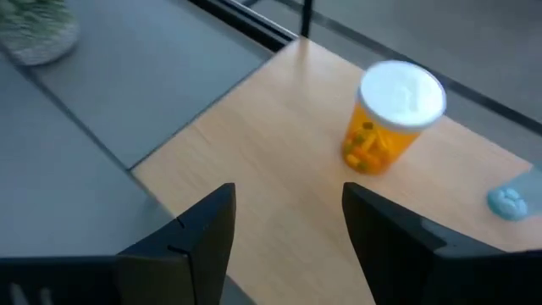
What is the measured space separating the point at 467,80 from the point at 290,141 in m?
1.295

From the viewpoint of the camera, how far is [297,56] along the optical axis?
253 millimetres

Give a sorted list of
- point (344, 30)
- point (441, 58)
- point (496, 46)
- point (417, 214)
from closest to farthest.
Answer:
1. point (417, 214)
2. point (496, 46)
3. point (441, 58)
4. point (344, 30)

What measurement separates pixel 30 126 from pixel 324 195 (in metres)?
0.297

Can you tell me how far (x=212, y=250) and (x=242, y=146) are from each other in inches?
5.35

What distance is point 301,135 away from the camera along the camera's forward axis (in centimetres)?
21.1

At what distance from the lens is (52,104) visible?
0.942 ft

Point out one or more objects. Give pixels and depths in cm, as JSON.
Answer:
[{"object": "blue vial", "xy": [507, 202], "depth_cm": 17.1}, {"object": "orange bottle", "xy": [389, 119], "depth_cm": 13.7}]

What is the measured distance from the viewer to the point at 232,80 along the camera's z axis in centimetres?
30.0

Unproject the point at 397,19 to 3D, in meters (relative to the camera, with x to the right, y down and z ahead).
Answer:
(0.599, -0.612, 1.268)

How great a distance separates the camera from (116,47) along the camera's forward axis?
0.328 meters

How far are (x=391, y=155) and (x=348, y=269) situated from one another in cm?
7.4

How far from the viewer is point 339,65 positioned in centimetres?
24.7

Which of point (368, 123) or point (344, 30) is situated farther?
point (344, 30)

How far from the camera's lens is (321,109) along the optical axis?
22.3 centimetres

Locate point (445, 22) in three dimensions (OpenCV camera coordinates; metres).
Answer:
(0.749, -0.545, 1.156)

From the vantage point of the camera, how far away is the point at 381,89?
14.6 cm

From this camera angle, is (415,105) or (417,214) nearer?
(417,214)
